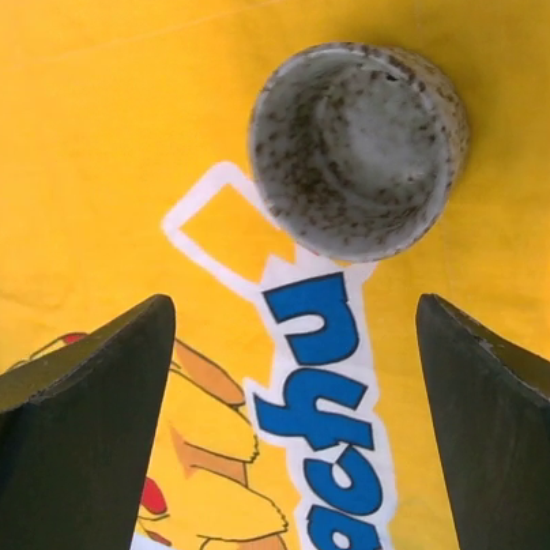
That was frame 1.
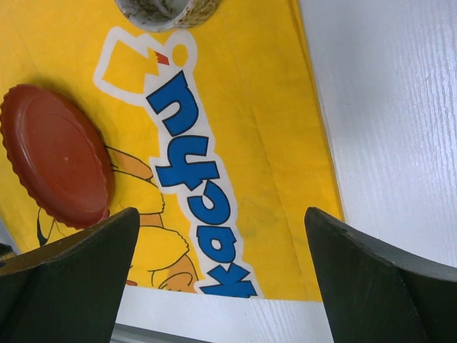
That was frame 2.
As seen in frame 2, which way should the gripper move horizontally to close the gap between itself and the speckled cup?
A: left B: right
A: left
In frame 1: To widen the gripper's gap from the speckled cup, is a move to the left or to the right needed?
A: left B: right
A: left
